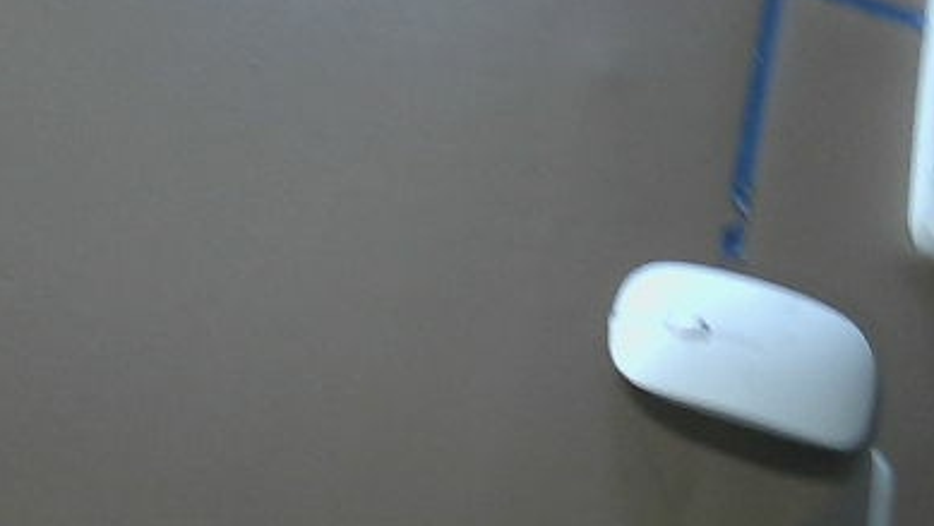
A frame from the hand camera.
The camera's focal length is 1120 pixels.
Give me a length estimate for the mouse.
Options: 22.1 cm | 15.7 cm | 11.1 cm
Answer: 11.1 cm
